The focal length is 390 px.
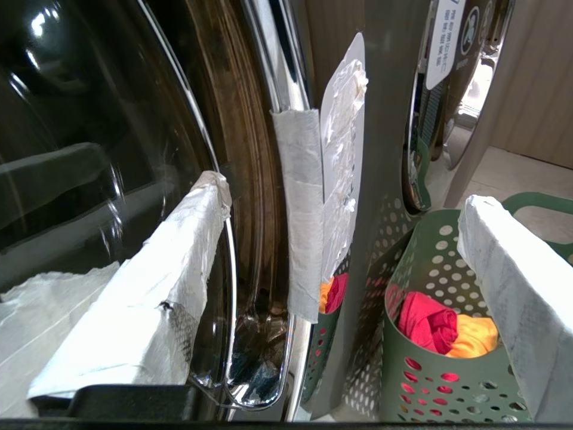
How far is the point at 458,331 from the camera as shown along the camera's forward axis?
0.609m

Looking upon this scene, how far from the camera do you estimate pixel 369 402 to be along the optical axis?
54.9 cm

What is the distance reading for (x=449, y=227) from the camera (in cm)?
56.4

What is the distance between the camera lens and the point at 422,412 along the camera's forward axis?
0.418 meters

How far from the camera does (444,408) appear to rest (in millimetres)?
401

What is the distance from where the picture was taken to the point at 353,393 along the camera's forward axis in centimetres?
56.5

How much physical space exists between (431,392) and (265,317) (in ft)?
0.780

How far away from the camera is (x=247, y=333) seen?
264mm

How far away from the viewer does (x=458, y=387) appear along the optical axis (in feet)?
1.246

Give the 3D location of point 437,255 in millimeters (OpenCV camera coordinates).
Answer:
(235, 62, 591)

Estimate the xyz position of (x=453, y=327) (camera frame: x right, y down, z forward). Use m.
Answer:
(0.261, 0.176, 0.590)

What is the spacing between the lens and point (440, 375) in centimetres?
38.1

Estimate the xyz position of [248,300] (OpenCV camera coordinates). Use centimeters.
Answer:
(-2.5, 5.6, 25.7)

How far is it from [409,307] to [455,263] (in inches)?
3.91
